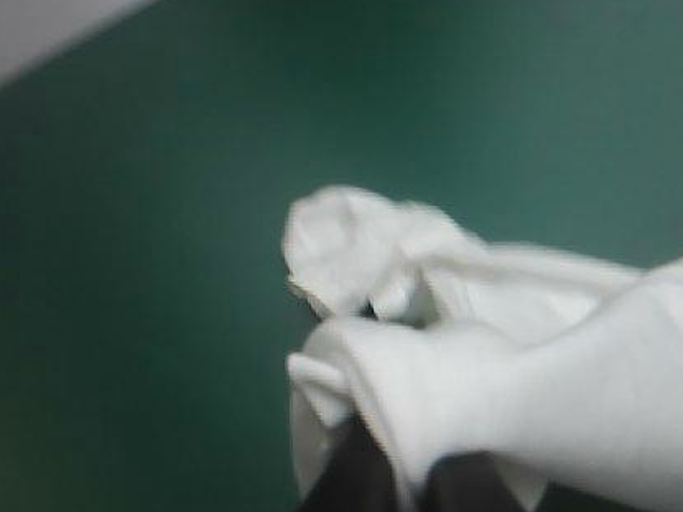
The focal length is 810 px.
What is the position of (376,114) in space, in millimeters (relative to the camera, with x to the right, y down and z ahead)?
(24, -96, 552)

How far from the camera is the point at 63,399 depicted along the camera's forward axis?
1.693 feet

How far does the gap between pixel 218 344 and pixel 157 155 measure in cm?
15.0

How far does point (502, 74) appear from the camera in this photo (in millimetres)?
545

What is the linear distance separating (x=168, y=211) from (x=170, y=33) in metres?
0.15

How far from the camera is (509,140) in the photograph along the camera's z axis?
52.4 centimetres

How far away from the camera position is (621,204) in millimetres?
493

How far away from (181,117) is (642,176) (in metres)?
0.32

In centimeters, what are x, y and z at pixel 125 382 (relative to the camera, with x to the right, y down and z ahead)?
(-13.1, 7.8, 51.2)

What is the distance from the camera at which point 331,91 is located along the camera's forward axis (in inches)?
22.36

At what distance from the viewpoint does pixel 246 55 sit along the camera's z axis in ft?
1.96

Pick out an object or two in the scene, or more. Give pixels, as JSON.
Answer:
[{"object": "T-shirt", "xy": [680, 392]}]

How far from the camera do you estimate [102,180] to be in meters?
0.58

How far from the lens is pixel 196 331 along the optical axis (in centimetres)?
51.7

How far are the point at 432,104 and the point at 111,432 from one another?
0.952 feet
